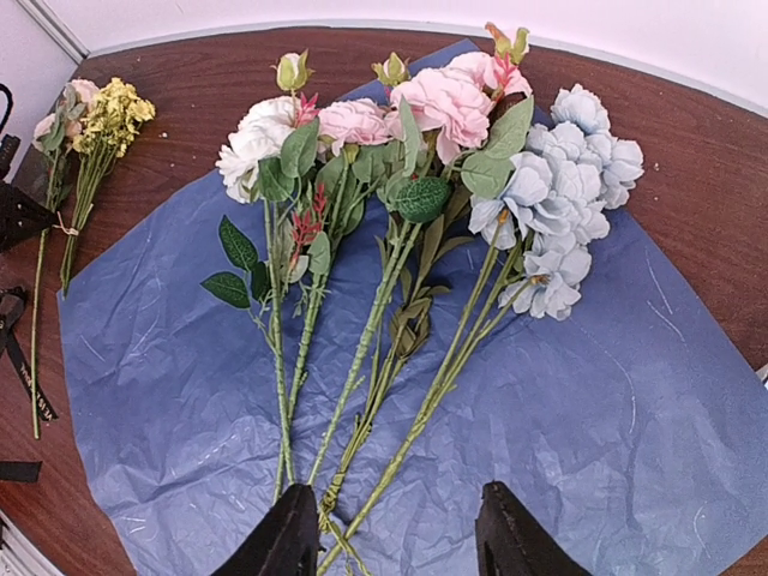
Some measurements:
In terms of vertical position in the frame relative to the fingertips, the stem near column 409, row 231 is further up.
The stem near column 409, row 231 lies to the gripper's right.
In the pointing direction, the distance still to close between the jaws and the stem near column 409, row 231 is 21 cm.
